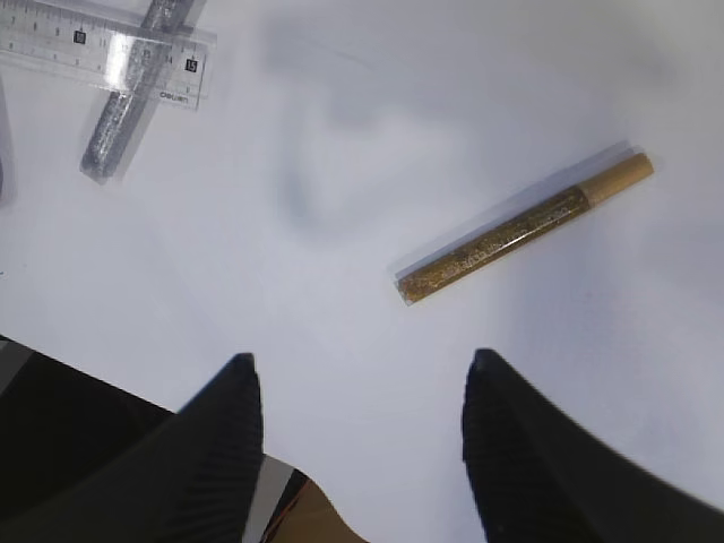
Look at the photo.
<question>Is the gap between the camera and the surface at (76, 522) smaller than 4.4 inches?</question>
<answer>yes</answer>
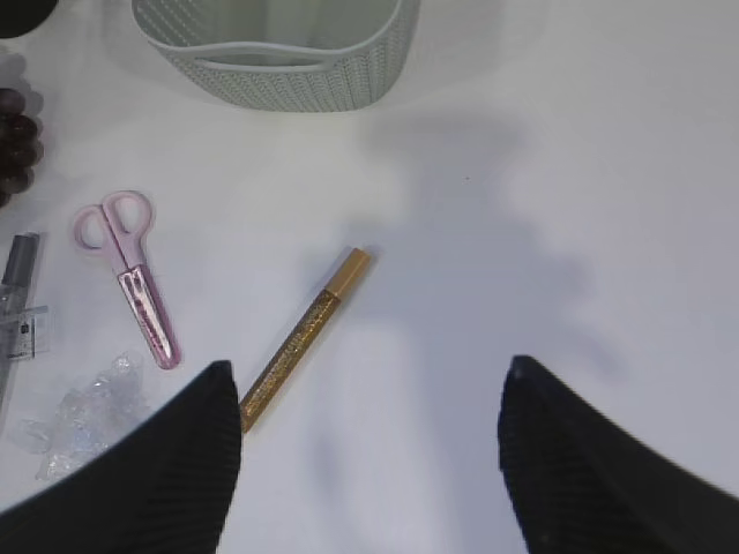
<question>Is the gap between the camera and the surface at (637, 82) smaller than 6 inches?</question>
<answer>no</answer>
